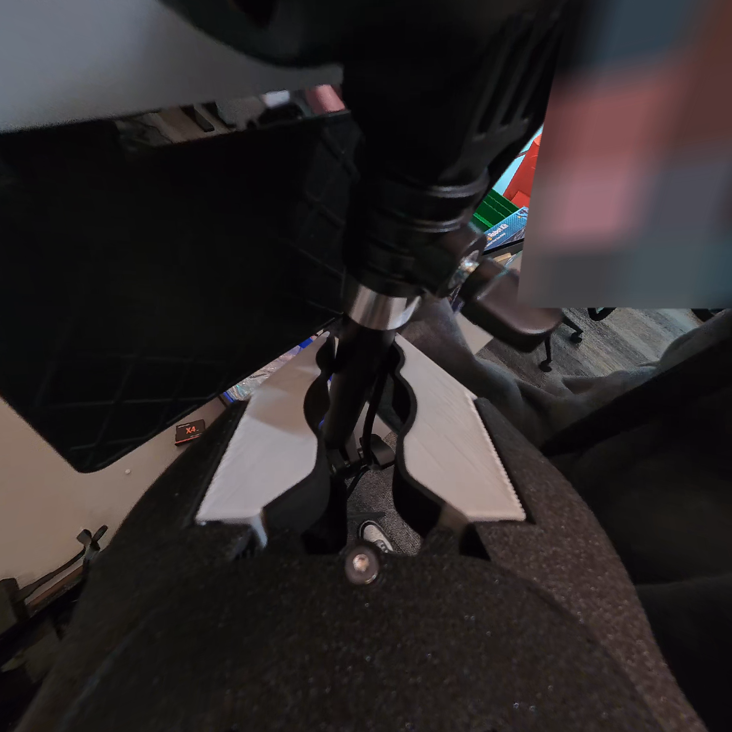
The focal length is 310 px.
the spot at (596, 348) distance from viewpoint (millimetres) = 2000
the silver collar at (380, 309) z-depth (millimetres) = 90
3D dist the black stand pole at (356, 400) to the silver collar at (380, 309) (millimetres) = 52
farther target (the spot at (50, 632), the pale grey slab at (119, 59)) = spot at (50, 632)
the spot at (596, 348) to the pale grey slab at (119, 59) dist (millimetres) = 2486
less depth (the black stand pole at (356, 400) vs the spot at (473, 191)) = spot at (473, 191)
